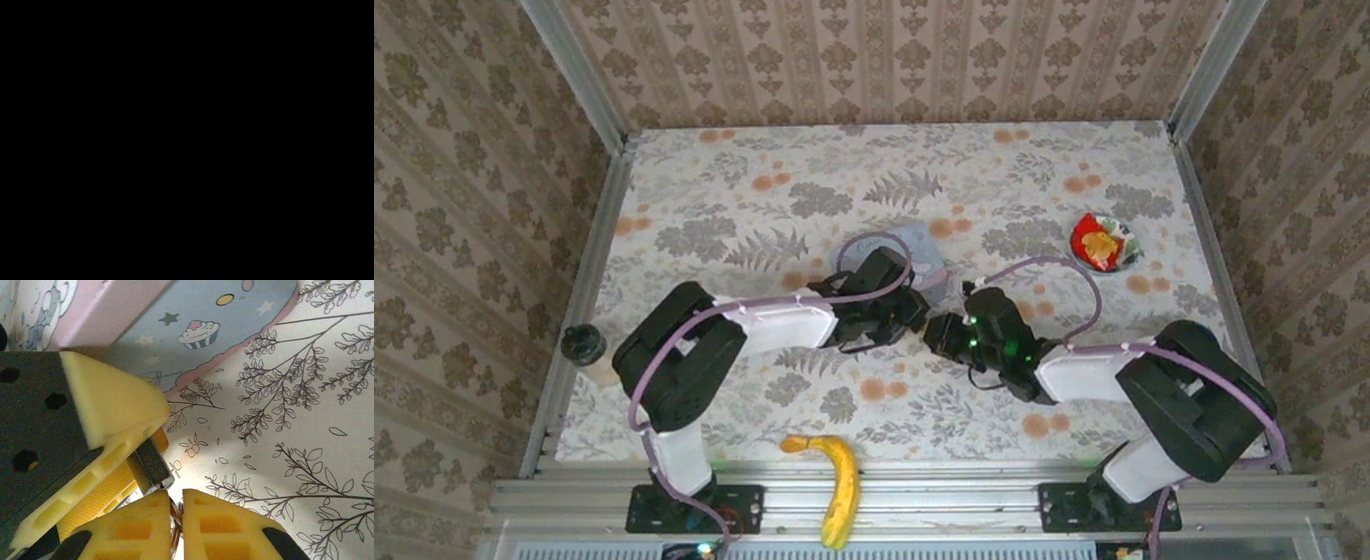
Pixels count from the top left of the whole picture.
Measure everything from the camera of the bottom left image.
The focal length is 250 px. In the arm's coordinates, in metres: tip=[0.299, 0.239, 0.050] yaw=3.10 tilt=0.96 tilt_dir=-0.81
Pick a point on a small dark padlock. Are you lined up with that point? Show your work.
Small dark padlock: pixel (153, 473)
Where the gripper would land if it went straight down: (175, 501)
Offset right in the picture ≈ 0.001 m
Offset up in the picture ≈ 0.012 m
Picture right, in the arm's axes = (cos(yaw), sin(yaw)) = (cos(3.10), sin(3.10)) = (-0.999, 0.042)
Picture up, in the arm's axes = (-sin(yaw), cos(yaw)) = (-0.042, -0.999)
Move = offset right × picture right + offset up × picture up = 0.001 × (-0.999, 0.042) + 0.012 × (-0.042, -0.999) = (-0.002, -0.012) m
Goal = tip + move = (0.299, 0.239) + (-0.002, -0.012) = (0.297, 0.227) m
Length of the move = √((-0.002)² + (-0.012)²) = 0.012 m
Lined up (within 0.02 m)? 0.012 < 0.02, so yes
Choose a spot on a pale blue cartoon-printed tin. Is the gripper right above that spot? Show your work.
Pale blue cartoon-printed tin: pixel (221, 318)
Where the gripper would land if it went straight down: (175, 501)
Offset right in the picture ≈ 0.021 m
Offset up in the picture ≈ 0.068 m
Picture right, in the arm's axes = (cos(yaw), sin(yaw)) = (cos(3.10), sin(3.10)) = (-0.999, 0.042)
Picture up, in the arm's axes = (-sin(yaw), cos(yaw)) = (-0.042, -0.999)
Move = offset right × picture right + offset up × picture up = 0.021 × (-0.999, 0.042) + 0.068 × (-0.042, -0.999) = (-0.024, -0.067) m
Goal = tip + move = (0.299, 0.239) + (-0.024, -0.067) = (0.275, 0.172) m
Length of the move = √((-0.024)² + (-0.067)²) = 0.071 m
Lined up (within 0.02 m)? 0.071 ≥ 0.02, so no
